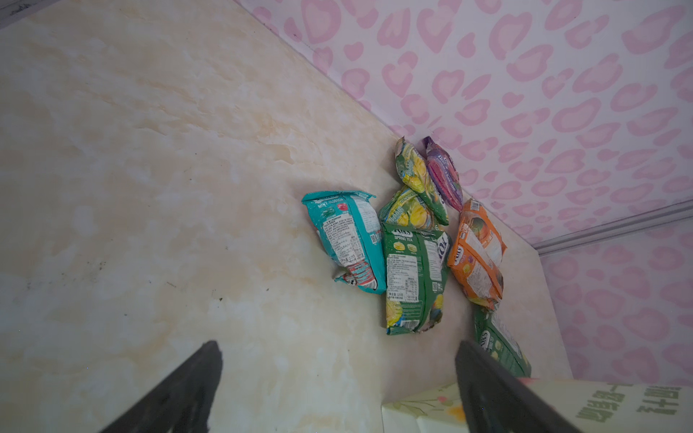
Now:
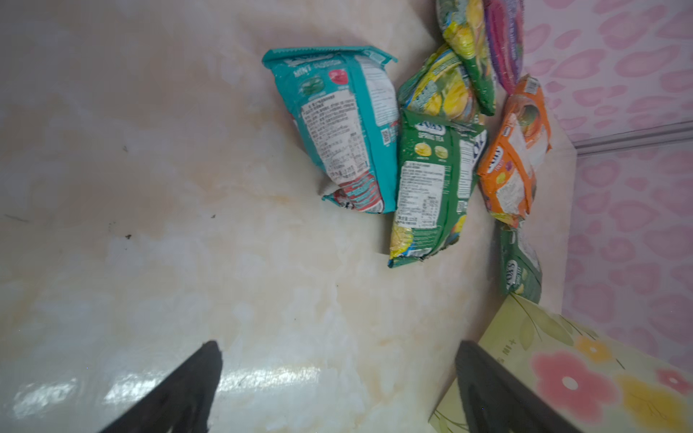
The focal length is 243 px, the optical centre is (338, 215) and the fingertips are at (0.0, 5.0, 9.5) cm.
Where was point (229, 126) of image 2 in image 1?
[279, 236]
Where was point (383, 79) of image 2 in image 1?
[368, 206]
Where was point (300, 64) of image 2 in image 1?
[321, 201]
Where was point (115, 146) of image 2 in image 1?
[221, 246]
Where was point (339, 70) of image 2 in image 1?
[342, 203]
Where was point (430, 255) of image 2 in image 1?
[420, 329]
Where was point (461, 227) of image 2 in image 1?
[441, 305]
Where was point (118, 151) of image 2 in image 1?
[222, 248]
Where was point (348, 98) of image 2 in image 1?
[348, 217]
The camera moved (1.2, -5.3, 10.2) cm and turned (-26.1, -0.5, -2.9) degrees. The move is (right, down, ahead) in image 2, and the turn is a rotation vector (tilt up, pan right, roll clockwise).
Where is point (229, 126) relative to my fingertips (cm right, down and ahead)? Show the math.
In image 1: (279, 236)
Lens distortion: small
With the camera's turn undone = (279, 236) rotated by (26.1, 0.5, 2.9) degrees = (279, 118)
Disparity in x = 279 - 229 = 50 px
Pixels from centre = 279 - 338 = -59 px
Depth = (focal length · move right - pixels from centre · move ahead) / disparity = (243 · 1.2 - (-59) · 10.2) / 50 = (291.6 - (-601.8)) / 50 = 893.4 / 50 = 17.9 cm
Right of the camera ≈ -8.1 cm
Down from the camera ≈ -6.1 cm
From the fingertips = (right, down, depth) - fingertips = (-8.1, -6.1, 17.9) - (0.0, 5.0, 9.5) = (-8.1, -11.1, 8.4) cm
Between the fingers? no
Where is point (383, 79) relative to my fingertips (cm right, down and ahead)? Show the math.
In image 1: (368, 206)
Lens distortion: small
With the camera's turn undone = (368, 206) rotated by (26.1, 0.5, 2.9) degrees = (378, 86)
Disparity in y = 86 - 79 = 7 px, too small to triangulate
Depth by eye ≈ 21.5 cm
Right of the camera ≈ 3.9 cm
Down from the camera ≈ -11.3 cm
From the fingertips = (right, down, depth) - fingertips = (3.9, -11.3, 21.5) - (0.0, 5.0, 9.5) = (3.9, -16.3, 12.0) cm
Between the fingers? no
